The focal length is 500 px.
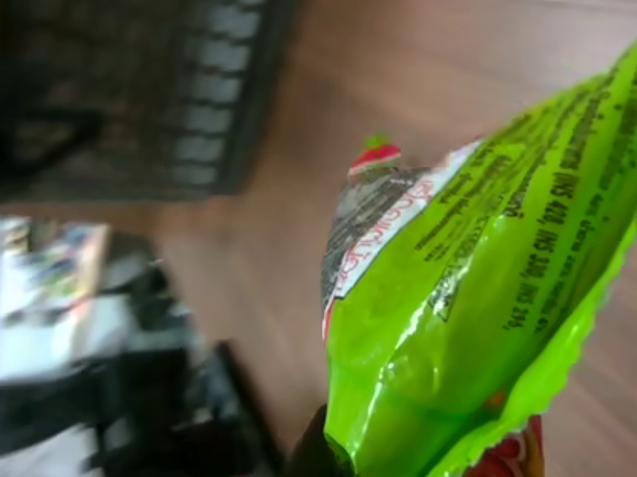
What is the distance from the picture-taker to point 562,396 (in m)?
0.260

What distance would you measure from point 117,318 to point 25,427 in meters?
0.693

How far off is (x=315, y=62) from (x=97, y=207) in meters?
0.574

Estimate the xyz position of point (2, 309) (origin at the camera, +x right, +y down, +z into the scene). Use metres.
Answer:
(-1.455, 0.329, 2.457)

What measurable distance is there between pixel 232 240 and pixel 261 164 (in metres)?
0.114

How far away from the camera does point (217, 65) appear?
21.67 inches

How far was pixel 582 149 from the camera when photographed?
0.204 ft

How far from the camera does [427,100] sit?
367 millimetres

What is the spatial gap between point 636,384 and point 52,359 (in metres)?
2.836

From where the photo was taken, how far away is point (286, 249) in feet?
1.755

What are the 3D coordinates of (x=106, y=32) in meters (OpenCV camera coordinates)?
(-0.196, -0.192, 0.488)

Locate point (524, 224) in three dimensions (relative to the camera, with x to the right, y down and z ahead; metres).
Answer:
(0.027, -0.002, 0.062)

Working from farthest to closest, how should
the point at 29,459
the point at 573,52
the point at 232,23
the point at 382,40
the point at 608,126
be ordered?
the point at 232,23 → the point at 29,459 → the point at 382,40 → the point at 573,52 → the point at 608,126

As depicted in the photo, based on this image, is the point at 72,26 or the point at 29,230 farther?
the point at 29,230

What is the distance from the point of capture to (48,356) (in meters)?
2.590

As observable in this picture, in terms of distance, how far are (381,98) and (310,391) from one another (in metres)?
0.278

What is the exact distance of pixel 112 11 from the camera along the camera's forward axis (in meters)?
0.481

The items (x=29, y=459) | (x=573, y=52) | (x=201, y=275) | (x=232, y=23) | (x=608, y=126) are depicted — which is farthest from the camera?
(x=201, y=275)

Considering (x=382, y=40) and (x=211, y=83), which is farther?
(x=211, y=83)

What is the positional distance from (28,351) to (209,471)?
2460 mm

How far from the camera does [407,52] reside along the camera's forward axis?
1.280 ft

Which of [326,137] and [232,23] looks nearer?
[326,137]

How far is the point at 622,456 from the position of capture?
0.755 ft
